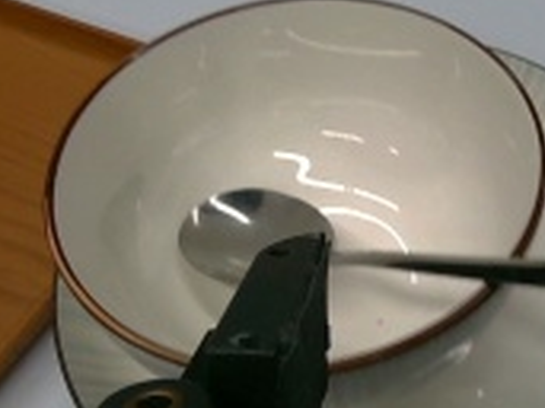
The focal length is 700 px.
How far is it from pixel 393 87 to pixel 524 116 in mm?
45

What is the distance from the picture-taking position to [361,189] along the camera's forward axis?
20.4 cm

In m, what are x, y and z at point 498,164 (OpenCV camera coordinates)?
(0.058, -0.010, 0.172)

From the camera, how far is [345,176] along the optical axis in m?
0.205

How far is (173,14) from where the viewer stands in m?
0.320

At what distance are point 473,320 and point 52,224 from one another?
0.303ft

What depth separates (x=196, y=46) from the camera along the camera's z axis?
0.644ft

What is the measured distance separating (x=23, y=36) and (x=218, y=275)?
0.171m

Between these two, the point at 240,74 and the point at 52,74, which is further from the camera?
the point at 52,74

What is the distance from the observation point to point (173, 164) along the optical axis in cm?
19.9

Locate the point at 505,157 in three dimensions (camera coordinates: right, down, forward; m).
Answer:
(0.059, -0.012, 0.169)

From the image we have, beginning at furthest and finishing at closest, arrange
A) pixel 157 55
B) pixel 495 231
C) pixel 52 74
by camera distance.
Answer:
pixel 52 74, pixel 157 55, pixel 495 231

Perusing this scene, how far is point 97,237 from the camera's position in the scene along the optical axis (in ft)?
0.568

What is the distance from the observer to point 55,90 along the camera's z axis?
0.958ft

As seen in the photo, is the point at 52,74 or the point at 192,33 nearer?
the point at 192,33

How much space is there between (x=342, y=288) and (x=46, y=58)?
17.7 centimetres

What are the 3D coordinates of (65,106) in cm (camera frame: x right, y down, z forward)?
(-7.8, -3.7, 28.6)

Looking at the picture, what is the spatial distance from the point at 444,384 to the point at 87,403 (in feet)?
0.302

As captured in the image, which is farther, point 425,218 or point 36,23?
point 36,23

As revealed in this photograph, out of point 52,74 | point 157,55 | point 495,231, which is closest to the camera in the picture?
point 495,231

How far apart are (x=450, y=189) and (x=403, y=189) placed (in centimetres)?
1.5

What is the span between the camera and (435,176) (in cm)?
19.3

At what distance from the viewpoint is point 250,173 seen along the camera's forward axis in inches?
8.14
